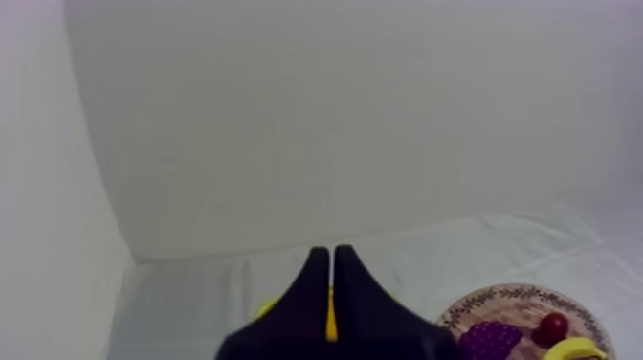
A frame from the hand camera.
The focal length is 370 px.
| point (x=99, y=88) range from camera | 581 mm |
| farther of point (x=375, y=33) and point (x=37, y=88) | point (x=375, y=33) |
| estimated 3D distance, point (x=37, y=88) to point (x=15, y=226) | 214 mm |
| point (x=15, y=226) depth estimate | 356 mm |
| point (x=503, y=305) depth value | 565 mm |
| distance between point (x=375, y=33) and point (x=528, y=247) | 540 mm |
